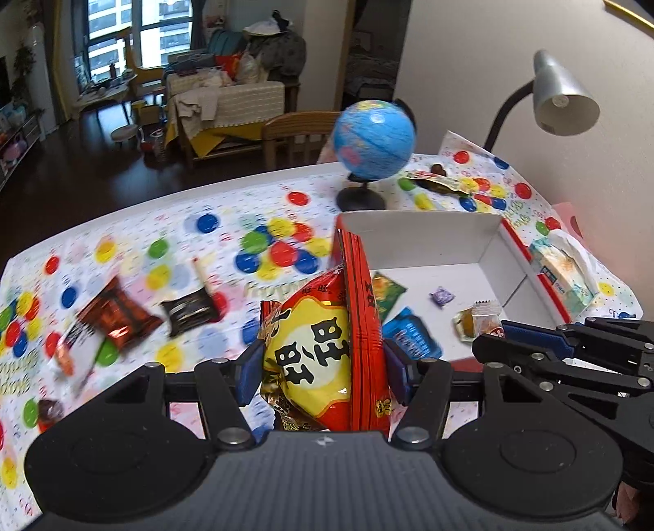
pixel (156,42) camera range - 2.96 meters
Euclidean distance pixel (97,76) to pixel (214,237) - 4.59 meters
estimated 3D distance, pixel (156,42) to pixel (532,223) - 4.92 meters
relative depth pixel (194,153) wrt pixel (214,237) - 1.37 meters
